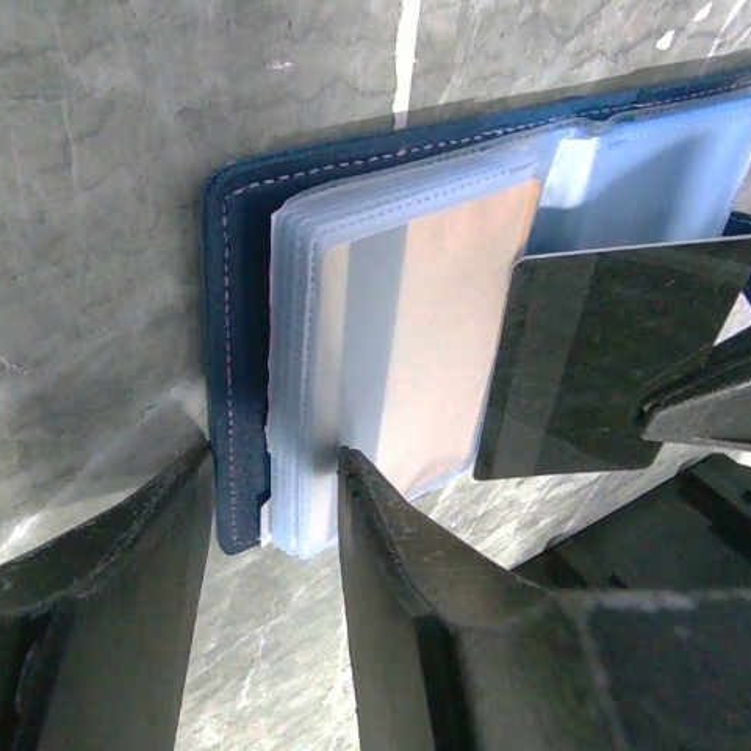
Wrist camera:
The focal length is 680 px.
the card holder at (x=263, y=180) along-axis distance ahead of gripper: 0.6 inches
